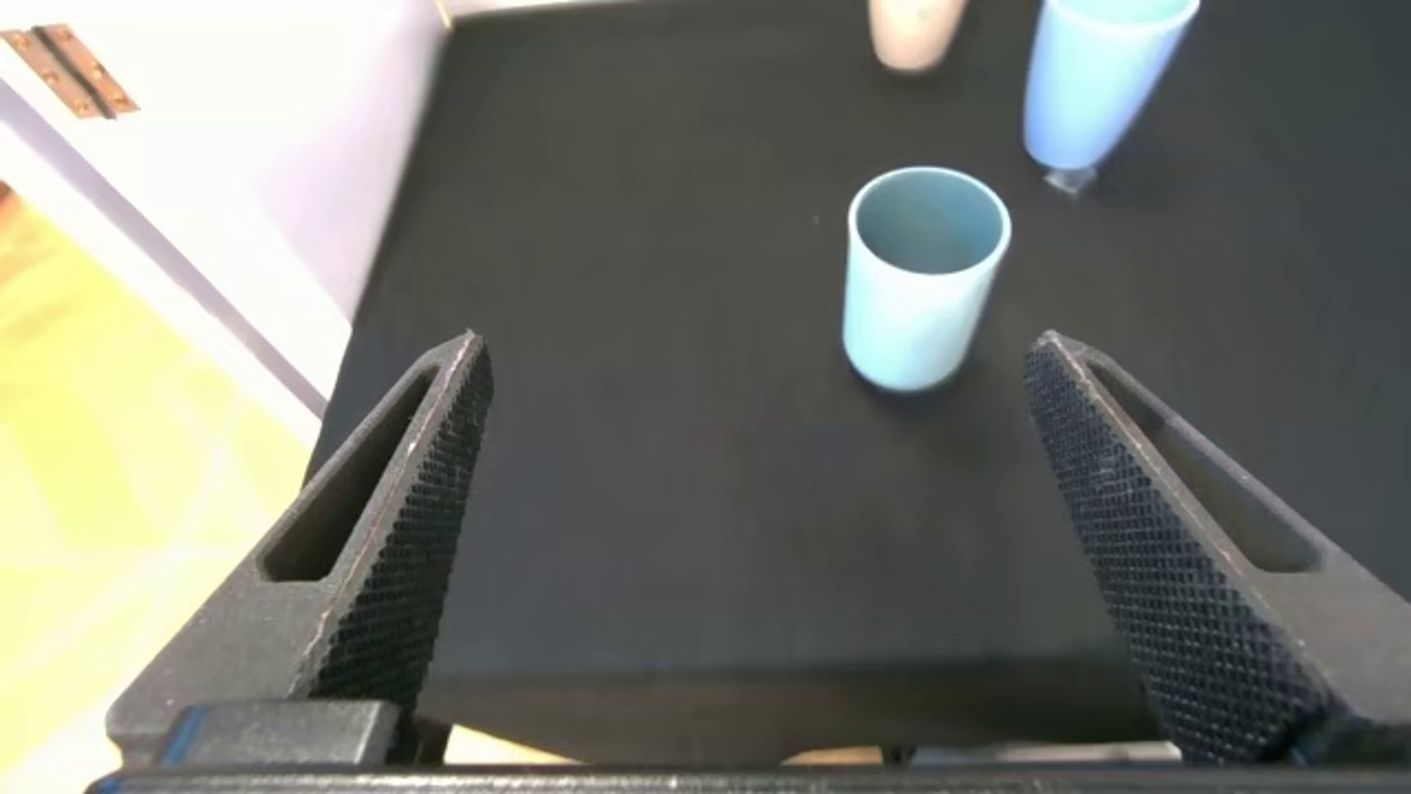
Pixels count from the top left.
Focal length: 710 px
The distance from the camera to the light blue cup at 1096,82 comes out to 0.404 metres.
The teal-green cup at 922,279 is approximately 0.065 metres in width.
From the lens, the teal-green cup at 922,279 is about 0.316 metres away.
The span of the teal-green cup at 922,279 along its longest direction is 0.114 metres.
A string stretched from the light blue cup at 1096,82 to the teal-green cup at 922,279 would measure 0.201 metres.
